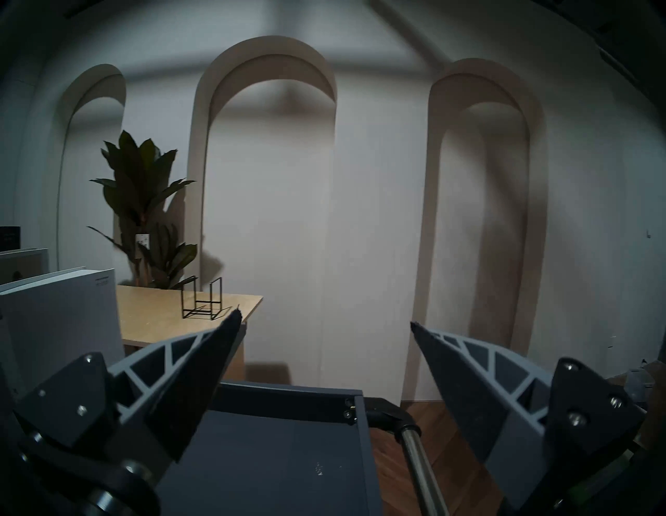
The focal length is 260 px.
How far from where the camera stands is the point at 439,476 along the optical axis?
102.1cm

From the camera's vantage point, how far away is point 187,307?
1040 millimetres

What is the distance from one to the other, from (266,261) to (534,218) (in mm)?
1754

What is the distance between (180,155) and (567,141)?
2398 mm

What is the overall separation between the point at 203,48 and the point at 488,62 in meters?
1.734

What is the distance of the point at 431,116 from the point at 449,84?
0.889 ft

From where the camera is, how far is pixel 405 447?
0.268 m

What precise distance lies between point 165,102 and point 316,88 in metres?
0.915

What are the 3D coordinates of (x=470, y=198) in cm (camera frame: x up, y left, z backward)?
(37.2, -90.9, -155.0)

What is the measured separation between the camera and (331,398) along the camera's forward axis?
0.352 m

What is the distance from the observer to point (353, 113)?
1324 millimetres

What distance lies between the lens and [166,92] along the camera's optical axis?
51.01 inches

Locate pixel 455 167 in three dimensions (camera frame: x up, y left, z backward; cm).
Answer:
(56.2, -80.1, -153.3)

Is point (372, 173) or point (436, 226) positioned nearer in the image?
point (372, 173)

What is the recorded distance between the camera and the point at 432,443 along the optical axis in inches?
49.20

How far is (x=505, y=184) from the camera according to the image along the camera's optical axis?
5.051ft

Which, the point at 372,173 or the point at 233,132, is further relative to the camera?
the point at 233,132

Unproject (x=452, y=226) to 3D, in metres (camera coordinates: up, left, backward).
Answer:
(0.192, -0.783, -1.566)

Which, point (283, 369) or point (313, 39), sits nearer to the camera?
point (313, 39)

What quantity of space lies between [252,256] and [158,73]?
50.37 inches

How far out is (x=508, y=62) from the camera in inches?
50.67
